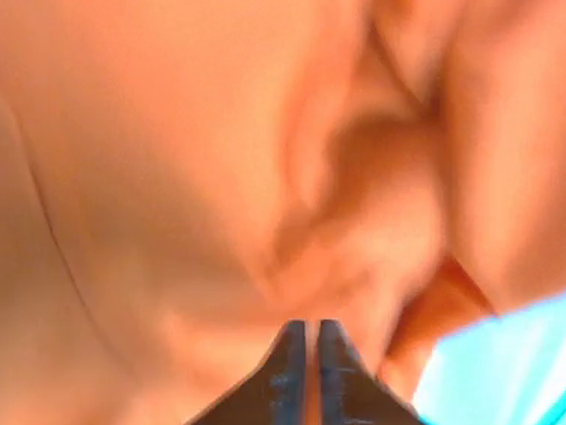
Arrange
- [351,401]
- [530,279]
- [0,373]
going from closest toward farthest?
[351,401] < [0,373] < [530,279]

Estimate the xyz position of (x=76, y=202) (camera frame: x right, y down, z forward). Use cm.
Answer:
(-4.1, -0.2, 12.0)

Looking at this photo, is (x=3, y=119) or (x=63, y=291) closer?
(x=3, y=119)

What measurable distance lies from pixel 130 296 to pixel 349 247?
6.6 cm

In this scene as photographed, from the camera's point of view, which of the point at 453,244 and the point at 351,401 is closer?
the point at 351,401

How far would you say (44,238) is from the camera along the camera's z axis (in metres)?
0.118

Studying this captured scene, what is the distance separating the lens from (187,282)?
145 mm

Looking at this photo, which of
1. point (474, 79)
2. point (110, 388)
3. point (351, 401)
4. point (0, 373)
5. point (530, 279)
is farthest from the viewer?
point (530, 279)

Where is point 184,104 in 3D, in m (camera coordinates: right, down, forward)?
(-0.020, -0.022, 0.124)

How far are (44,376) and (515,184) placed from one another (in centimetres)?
13.9

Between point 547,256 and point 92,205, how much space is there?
0.460 feet

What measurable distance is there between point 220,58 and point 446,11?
0.208ft

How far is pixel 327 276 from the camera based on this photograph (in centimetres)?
17.2

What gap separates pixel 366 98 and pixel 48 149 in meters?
0.082

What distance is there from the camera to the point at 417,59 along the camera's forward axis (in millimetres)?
155

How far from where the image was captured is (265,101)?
13.7 centimetres

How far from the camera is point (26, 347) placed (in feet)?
0.393

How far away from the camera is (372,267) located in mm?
179

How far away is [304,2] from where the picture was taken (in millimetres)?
131

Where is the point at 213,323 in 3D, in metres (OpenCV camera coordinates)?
(-0.019, 0.030, 0.156)

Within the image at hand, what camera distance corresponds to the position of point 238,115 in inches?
5.27

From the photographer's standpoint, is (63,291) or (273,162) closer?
(63,291)
